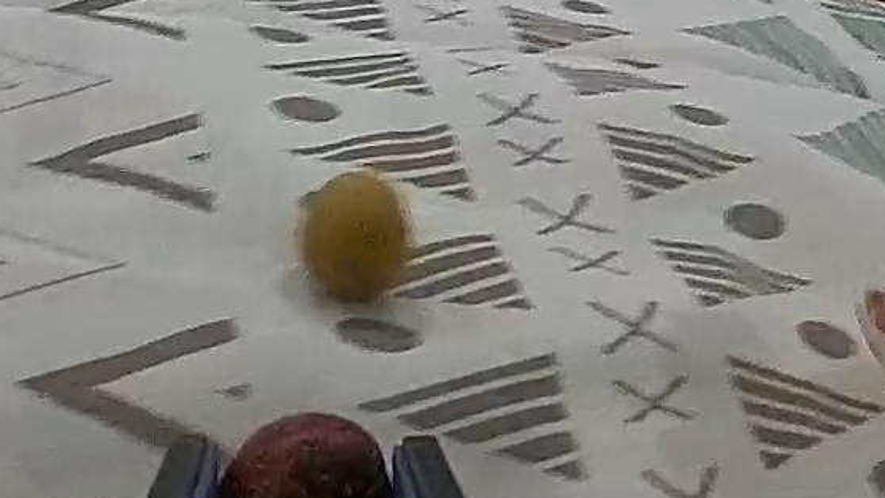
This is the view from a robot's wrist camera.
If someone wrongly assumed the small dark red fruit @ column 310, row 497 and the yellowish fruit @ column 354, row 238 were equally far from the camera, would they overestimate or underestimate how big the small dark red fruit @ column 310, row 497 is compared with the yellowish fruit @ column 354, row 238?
overestimate
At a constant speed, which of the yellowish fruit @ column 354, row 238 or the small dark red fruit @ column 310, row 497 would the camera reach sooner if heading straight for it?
the small dark red fruit
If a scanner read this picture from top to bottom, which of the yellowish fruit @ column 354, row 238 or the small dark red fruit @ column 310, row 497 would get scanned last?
the small dark red fruit
